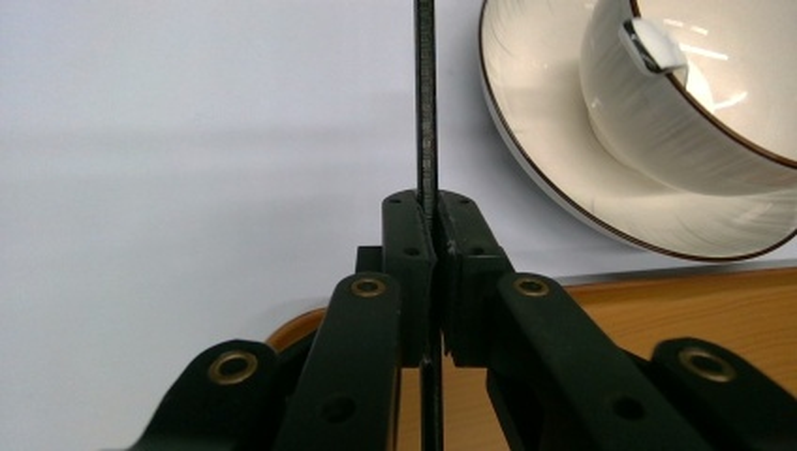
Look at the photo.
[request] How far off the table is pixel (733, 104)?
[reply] 4.2 cm
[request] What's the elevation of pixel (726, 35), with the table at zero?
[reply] 5.3 cm
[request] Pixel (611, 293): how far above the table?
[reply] 1.6 cm
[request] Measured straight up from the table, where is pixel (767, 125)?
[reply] 4.9 cm
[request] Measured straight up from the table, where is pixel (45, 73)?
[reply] 0.0 cm
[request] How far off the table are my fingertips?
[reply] 6.1 cm
